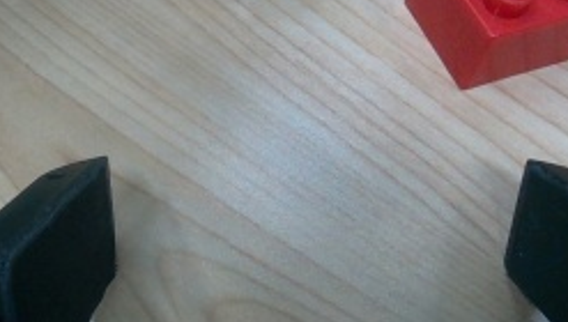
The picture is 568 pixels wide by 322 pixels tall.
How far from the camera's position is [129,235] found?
103mm

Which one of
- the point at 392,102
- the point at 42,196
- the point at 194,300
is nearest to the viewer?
the point at 42,196

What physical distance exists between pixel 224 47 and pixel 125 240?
0.06 metres

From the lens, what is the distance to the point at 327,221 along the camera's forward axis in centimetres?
10.6

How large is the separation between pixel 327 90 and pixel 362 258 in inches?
1.66

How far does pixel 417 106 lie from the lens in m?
0.12

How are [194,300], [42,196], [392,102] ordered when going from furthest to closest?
[392,102] → [194,300] → [42,196]

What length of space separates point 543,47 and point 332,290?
7.5 cm

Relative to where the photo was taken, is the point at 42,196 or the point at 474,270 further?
the point at 474,270

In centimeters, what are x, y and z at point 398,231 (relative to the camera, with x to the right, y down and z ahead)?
(2.4, 1.5, 10.5)

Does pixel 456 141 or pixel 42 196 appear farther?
pixel 456 141

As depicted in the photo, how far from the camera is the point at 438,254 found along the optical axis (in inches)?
4.07

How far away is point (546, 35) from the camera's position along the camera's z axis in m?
0.11

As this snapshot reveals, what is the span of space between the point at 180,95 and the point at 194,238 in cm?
3.6

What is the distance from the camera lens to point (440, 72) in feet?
0.41

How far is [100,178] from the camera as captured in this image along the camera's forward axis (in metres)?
0.08

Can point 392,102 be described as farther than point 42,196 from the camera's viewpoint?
Yes

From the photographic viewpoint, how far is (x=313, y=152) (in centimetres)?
11.4

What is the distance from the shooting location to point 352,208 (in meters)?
0.11

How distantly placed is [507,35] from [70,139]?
0.10 meters

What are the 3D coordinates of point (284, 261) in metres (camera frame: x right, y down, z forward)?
(0.000, 0.020, 0.101)

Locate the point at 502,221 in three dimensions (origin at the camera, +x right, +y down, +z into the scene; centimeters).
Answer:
(4.6, 1.3, 10.7)
